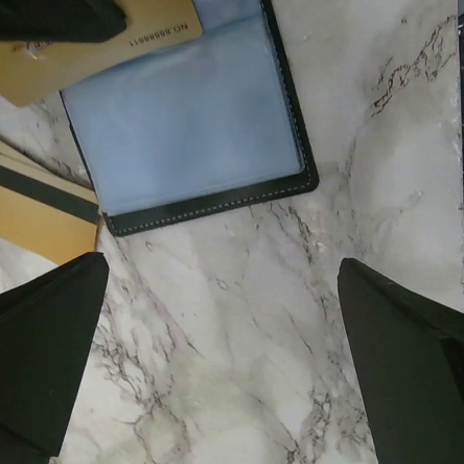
### How far ahead of the fingertips, along the approach axis, is the black card holder near (145, 218)?
The black card holder near (145, 218): 0.049 m.

### Give the lateral move that would center the gripper on the black card holder near (145, 218).
Should be 0.038 m to the left.

### In the left-right direction, how far is the gold-tan card near (25, 71) from the fingers?
About 0.076 m to the left.

### How much reach is still needed along the approach axis to get level with the gold-tan card near (25, 71)?
Approximately 0.065 m.

